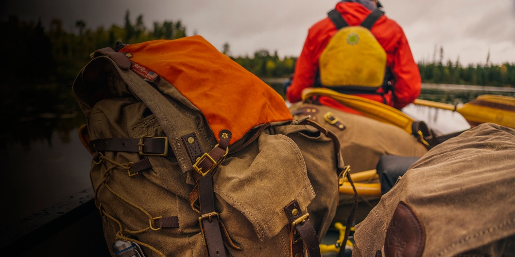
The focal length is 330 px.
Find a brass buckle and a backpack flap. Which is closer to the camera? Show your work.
Brass buckle: at (210, 159), depth ≈ 51.4 cm
Backpack flap: at (210, 83), depth ≈ 58.5 cm
Comparison: 51.4 < 58.5
Answer: brass buckle
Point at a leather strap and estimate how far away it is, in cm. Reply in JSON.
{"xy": [133, 145], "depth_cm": 54.5}
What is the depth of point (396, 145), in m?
0.857
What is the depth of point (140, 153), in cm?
53.3
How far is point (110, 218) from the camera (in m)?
0.545
